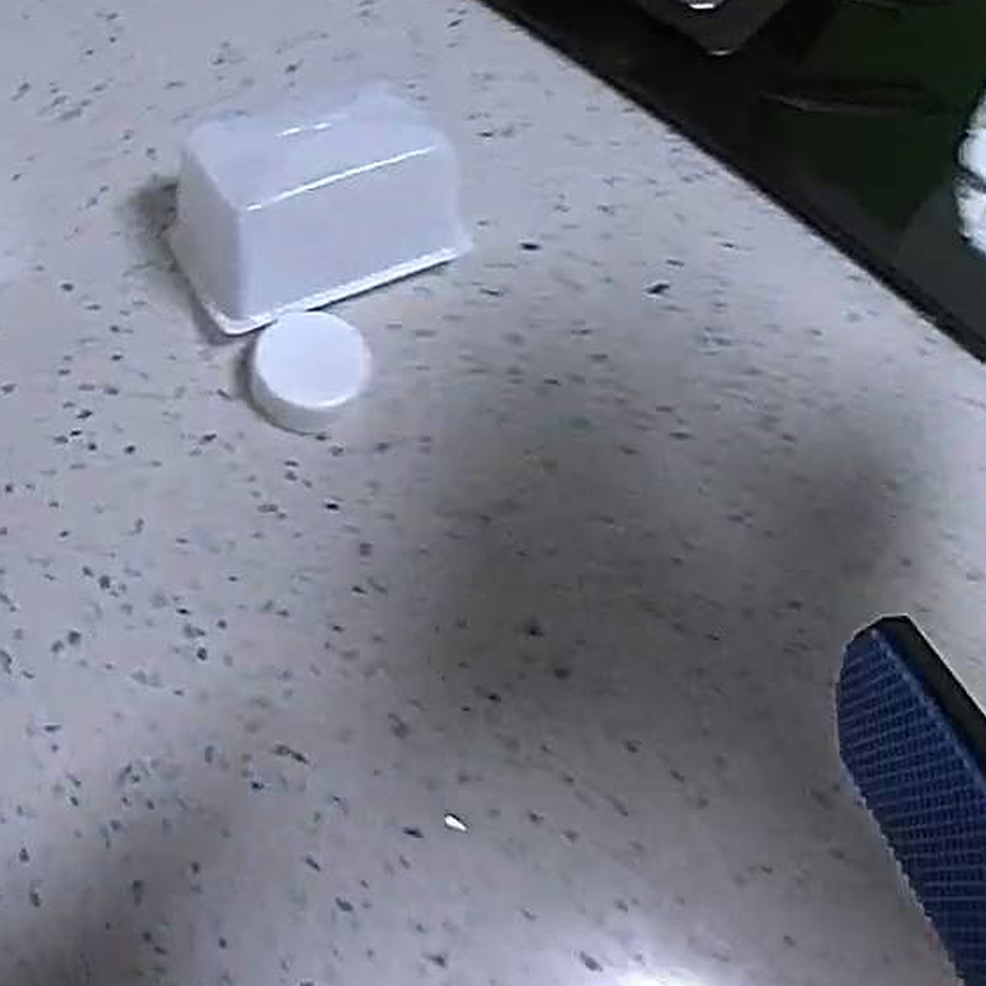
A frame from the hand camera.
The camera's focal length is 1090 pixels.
(1) Compute the depth of the small white round cap in camera coordinates.
Solution: Roughly 29.1 centimetres
(2) Give your best guess for how wide the small white round cap is.
Solution: Roughly 3.2 centimetres
